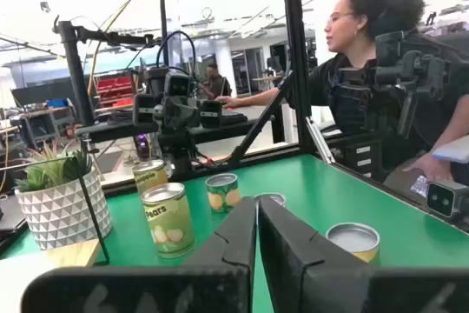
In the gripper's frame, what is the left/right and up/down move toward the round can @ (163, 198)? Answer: left 10.7 cm and down 13.6 cm
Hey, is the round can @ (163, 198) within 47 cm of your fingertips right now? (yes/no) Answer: yes
